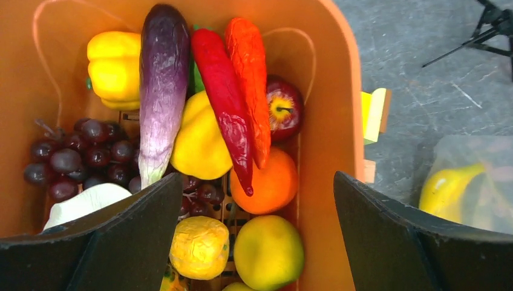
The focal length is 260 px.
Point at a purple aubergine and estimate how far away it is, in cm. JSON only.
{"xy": [164, 34], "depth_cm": 22.1}
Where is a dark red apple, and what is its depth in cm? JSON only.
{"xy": [285, 103], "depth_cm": 25.8}
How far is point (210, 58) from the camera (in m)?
0.226
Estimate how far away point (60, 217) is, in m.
0.203
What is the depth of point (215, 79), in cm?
21.9
